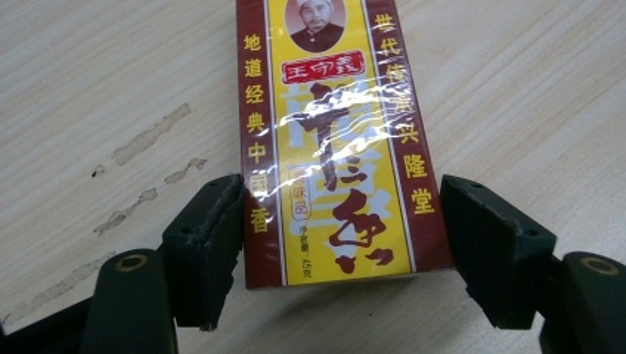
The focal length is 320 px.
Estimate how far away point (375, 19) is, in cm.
10.0
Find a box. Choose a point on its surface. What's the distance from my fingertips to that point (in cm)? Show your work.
Where the fingertips would meet: pixel (340, 198), depth ~ 11.4 cm
Box: pixel (344, 217), depth ~ 8.4 cm
Ahead = object depth - fingertip depth = 8.4 - 11.4 = -3.0 cm
Right of the fingertips ~ -0.1 cm
Down from the fingertips ~ 0.3 cm
Distance = sqrt(ahead**2 + right**2 + down**2) = sqrt((-3.0)**2 + (-0.1)**2 + 0.3**2) = 3.0 cm
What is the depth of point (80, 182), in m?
0.139
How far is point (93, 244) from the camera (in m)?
0.130
